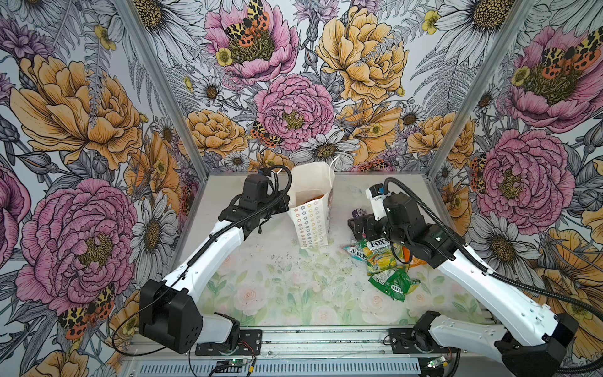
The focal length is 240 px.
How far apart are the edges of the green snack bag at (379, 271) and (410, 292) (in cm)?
11.6
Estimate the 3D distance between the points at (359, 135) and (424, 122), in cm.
28.6
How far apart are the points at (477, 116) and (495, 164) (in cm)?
22.2
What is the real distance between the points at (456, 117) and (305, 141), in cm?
66.2
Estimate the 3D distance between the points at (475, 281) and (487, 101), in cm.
77.1
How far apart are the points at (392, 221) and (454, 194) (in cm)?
73.0
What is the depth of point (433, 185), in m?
1.26
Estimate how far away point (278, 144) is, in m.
1.14
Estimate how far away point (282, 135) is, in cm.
110.1
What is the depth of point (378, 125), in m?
1.07
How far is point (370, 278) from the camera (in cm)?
89.0
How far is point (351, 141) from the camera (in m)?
1.12
